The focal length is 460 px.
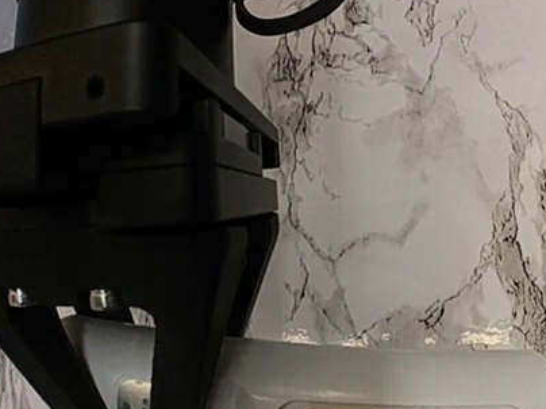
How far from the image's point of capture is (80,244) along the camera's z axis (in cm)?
7.6

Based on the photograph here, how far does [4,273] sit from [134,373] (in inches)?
1.59

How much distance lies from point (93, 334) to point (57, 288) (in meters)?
0.036

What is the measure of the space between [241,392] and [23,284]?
0.175 ft

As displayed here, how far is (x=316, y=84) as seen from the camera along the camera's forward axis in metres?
0.265

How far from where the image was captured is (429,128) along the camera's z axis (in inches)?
8.63

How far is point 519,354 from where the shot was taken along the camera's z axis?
99mm

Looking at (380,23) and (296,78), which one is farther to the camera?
(296,78)

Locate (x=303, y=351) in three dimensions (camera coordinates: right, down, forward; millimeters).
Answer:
(7, 35, 105)

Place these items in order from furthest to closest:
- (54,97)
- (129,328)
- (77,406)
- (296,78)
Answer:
(296,78)
(129,328)
(77,406)
(54,97)

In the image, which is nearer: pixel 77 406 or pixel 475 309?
pixel 77 406

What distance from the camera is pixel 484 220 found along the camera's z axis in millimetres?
192

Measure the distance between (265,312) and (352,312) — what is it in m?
0.050

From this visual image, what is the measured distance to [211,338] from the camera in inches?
3.18

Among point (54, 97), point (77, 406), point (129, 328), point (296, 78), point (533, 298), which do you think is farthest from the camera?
point (296, 78)

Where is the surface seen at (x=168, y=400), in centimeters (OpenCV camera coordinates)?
(-2.2, 4.0, 8.6)

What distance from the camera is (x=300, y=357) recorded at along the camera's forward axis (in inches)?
4.06

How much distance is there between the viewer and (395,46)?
0.244m

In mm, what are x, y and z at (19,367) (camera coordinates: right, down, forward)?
(-59, 37, 90)

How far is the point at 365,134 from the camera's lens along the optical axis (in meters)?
0.238

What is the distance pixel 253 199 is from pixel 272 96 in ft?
0.658

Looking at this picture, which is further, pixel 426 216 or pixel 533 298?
pixel 426 216
